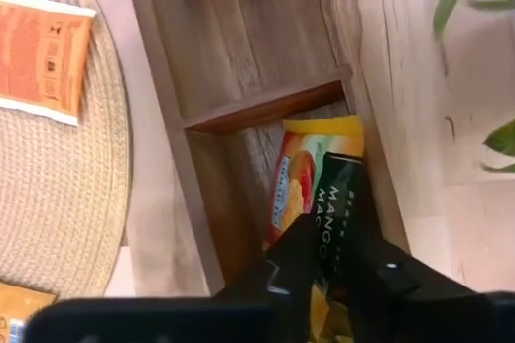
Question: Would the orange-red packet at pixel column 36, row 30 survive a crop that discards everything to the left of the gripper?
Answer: no

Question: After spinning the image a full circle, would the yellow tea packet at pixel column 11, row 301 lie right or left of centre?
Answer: left

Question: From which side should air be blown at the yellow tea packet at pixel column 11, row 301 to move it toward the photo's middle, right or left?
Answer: left

